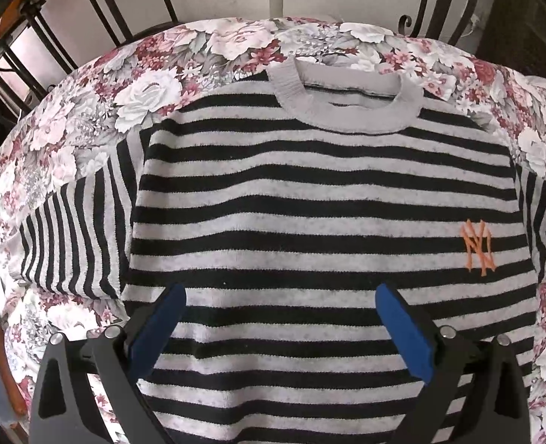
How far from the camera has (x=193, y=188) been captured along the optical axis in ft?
0.615

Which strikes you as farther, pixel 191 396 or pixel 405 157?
pixel 405 157

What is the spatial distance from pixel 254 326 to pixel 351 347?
0.074 m

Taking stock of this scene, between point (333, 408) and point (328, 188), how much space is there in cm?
17.7

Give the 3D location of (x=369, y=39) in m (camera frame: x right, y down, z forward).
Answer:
(0.120, -0.231, 0.205)

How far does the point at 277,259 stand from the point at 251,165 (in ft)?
0.266

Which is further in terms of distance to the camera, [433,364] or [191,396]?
[191,396]

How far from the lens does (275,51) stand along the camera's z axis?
225 mm

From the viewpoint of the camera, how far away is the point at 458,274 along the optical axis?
0.145 m

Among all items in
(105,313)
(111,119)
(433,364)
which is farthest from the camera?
(111,119)

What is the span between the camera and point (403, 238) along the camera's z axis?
160 millimetres

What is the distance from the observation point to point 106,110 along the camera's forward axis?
8.86 inches

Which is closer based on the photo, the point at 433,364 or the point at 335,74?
the point at 433,364

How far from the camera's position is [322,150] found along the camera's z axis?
0.621ft

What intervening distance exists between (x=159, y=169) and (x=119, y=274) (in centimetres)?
10.0

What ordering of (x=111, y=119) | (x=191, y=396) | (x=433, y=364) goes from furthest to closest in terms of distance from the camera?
(x=111, y=119) → (x=191, y=396) → (x=433, y=364)

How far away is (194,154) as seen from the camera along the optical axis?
19.3 cm

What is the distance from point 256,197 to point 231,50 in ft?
0.663

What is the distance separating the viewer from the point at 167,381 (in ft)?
0.463

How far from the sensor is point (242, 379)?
5.65 inches

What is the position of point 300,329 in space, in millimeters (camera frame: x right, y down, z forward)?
(19, 78, 154)

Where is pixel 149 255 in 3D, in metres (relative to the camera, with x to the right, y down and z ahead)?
(-0.103, 0.028, 0.171)

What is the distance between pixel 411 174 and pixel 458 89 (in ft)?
0.533
